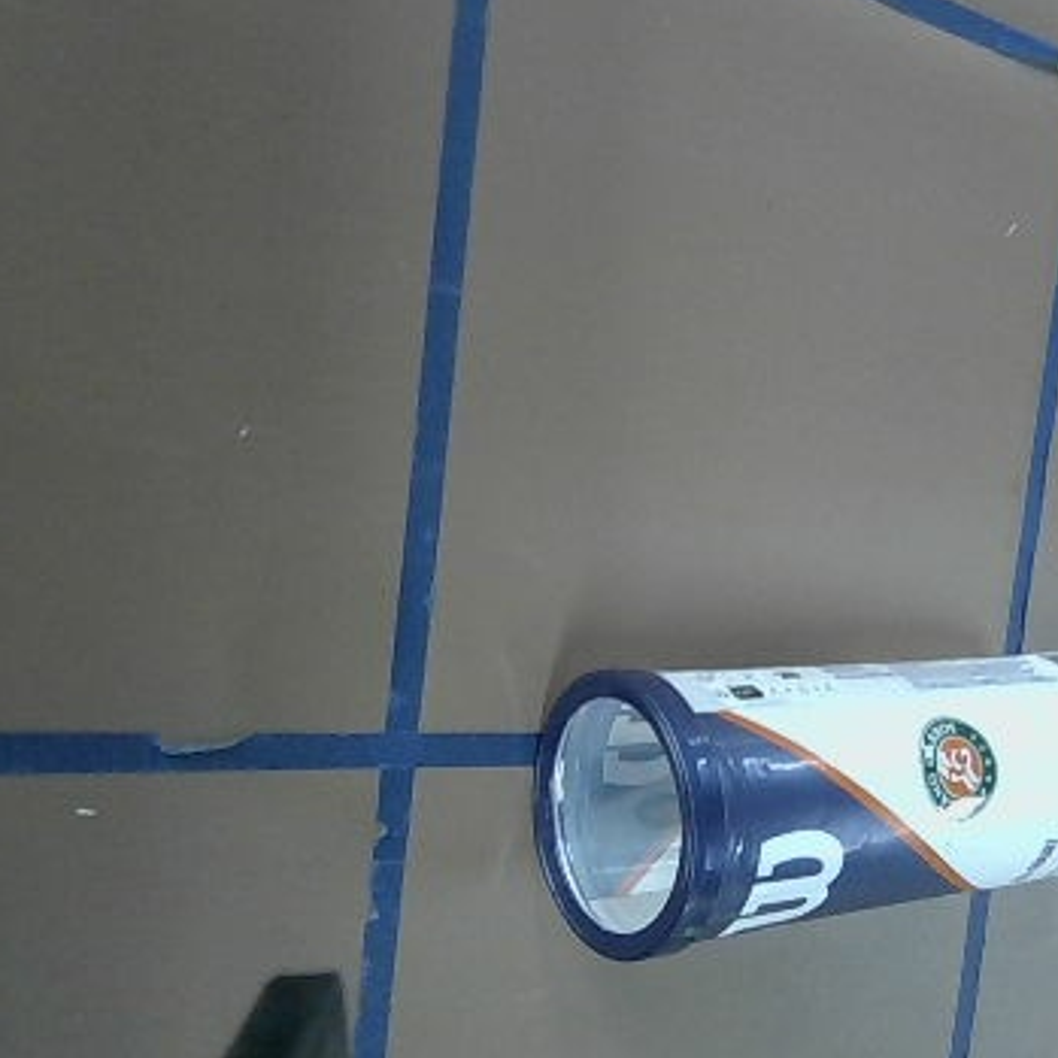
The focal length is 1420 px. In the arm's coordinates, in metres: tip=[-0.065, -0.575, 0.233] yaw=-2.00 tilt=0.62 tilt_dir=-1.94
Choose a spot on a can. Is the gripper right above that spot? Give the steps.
Can: pixel (716, 801)
Where the gripper would land: (196, 677)
Gap right in the image ≈ 0.106 m
Gap up in the image ≈ -0.034 m
Image right, in the arm's axes = (cos(yaw), sin(yaw)) = (cos(-2.00), sin(-2.00)) = (-0.416, -0.909)
Image up, in the arm's axes = (-sin(yaw), cos(yaw)) = (0.909, -0.416)
Move = gap right × image right + gap up × image up = 0.106 × (-0.416, -0.909) + (-0.034) × (0.909, -0.416) = (-0.075, -0.082) m
New position = tip + move = (-0.065, -0.575) + (-0.075, -0.082) = (-0.140, -0.657) m
Distance to move = √((-0.075)² + (-0.082)²) = 0.111 m
Lined up (within 0.02 m)? 0.111 ≥ 0.02, so no
